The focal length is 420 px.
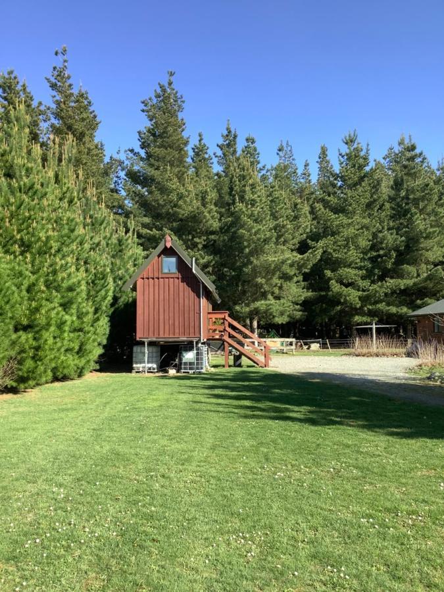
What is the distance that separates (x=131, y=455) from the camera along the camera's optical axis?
5.89 meters

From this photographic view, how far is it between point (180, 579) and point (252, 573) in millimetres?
520

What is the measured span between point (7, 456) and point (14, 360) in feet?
23.8

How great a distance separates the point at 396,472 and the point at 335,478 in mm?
799

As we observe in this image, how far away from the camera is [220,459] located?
5695 mm

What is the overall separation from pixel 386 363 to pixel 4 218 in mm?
18690

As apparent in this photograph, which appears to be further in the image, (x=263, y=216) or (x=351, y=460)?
(x=263, y=216)

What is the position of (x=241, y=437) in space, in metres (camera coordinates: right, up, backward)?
(0.32, -2.29, -6.86)

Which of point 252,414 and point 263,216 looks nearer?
point 252,414

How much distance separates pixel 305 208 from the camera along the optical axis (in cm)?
4059

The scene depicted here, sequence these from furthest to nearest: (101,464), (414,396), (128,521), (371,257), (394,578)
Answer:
1. (371,257)
2. (414,396)
3. (101,464)
4. (128,521)
5. (394,578)

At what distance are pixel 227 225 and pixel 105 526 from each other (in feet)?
103

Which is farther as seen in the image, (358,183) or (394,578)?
(358,183)

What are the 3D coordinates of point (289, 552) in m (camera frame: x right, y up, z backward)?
(0.53, -2.02, -3.32)

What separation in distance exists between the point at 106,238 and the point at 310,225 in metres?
26.2

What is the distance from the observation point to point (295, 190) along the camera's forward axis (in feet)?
164

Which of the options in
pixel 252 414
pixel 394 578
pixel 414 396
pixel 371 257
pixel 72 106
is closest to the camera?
pixel 394 578

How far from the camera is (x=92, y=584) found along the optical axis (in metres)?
2.96

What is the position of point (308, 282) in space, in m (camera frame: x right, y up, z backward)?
(8.09, 1.27, -39.69)

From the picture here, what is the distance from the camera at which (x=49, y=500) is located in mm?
4348

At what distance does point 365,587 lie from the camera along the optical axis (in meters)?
2.90

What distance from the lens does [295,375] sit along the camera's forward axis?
53.4 ft

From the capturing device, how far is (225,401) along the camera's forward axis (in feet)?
33.7
